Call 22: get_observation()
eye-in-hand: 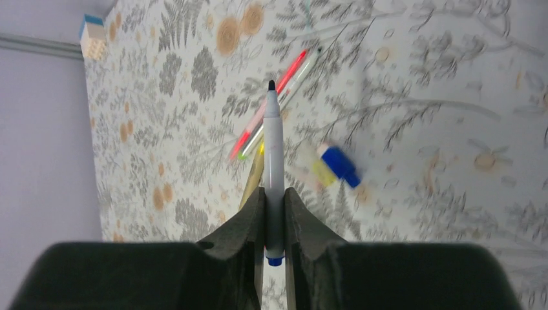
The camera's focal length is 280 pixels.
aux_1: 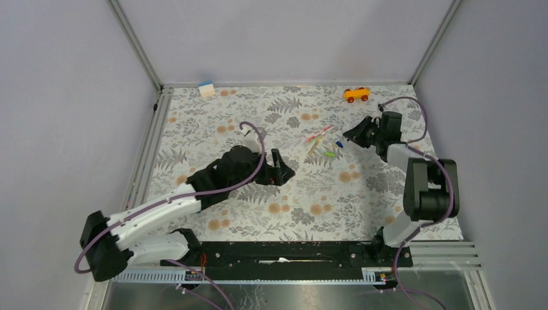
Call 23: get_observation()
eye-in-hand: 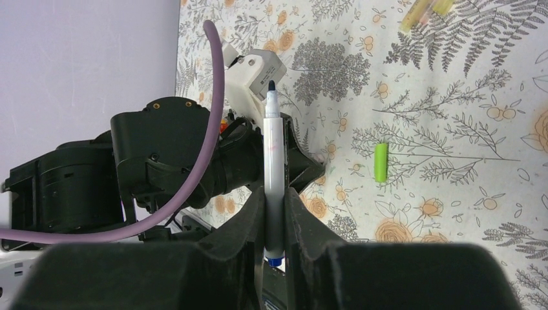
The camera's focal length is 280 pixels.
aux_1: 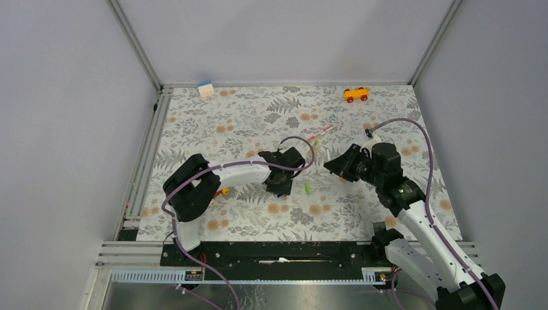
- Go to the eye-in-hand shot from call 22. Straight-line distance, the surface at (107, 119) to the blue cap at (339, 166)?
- Best guess: 594 mm.
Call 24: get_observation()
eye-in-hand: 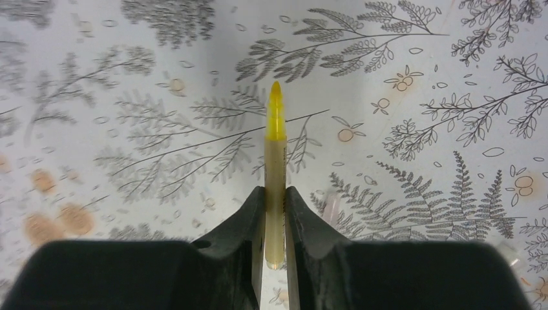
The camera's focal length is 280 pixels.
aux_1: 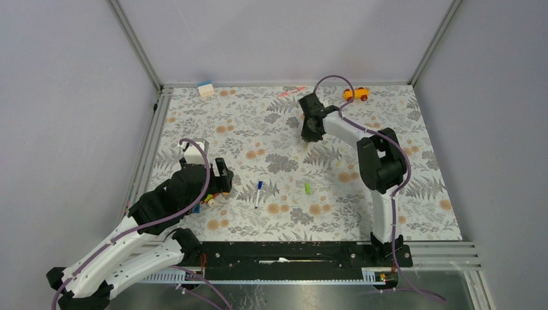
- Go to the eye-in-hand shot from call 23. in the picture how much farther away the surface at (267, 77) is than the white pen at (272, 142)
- Looks like 119 mm.
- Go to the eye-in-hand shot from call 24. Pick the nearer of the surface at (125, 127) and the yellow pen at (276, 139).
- That would be the yellow pen at (276, 139).
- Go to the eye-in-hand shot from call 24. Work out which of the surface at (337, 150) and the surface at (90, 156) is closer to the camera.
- The nearer one is the surface at (337, 150).
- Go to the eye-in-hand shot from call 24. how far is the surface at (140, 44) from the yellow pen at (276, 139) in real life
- Best guess: 109 mm.
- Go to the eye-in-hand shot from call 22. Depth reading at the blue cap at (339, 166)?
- 202 mm or so.
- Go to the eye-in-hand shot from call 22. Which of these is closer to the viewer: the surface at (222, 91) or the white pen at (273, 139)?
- The white pen at (273, 139) is closer.
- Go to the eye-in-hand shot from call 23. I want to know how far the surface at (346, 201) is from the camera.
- 341 mm or so.
